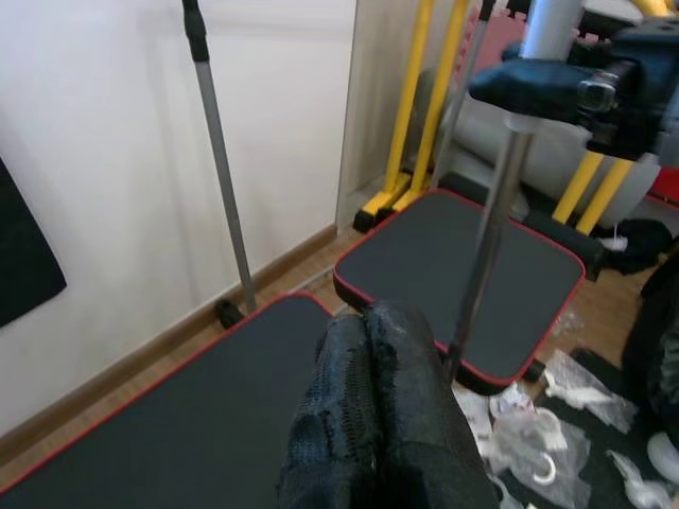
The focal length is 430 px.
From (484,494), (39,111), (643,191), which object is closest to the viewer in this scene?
(484,494)

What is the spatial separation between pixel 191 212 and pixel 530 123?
0.733 metres

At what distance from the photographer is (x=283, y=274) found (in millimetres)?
1208

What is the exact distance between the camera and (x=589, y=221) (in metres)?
1.187

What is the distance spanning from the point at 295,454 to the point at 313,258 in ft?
3.970

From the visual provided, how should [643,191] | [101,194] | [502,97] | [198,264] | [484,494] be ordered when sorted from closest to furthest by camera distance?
1. [484,494]
2. [502,97]
3. [101,194]
4. [198,264]
5. [643,191]

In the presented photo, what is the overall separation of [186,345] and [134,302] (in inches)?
7.95

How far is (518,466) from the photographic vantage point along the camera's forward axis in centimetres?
84.7

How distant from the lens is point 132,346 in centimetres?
92.2

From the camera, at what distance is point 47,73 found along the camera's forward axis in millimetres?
543

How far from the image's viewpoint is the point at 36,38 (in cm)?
51.8

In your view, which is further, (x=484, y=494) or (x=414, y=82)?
(x=414, y=82)

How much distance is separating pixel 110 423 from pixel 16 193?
0.335 metres

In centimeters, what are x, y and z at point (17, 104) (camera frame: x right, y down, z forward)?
(-41.5, -19.0, 53.6)

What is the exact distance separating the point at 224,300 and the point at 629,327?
1.079 m

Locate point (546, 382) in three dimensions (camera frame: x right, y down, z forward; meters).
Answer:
(0.461, 0.293, 0.987)

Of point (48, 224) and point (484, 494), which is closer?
point (484, 494)

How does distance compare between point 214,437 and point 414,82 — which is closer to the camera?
point 214,437

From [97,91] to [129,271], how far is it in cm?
34.2

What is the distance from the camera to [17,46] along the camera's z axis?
20.00 inches

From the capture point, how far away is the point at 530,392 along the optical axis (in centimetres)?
97.9

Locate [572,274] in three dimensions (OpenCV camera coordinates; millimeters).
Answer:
(332, 28, 631)

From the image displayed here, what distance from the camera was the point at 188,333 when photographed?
1023mm
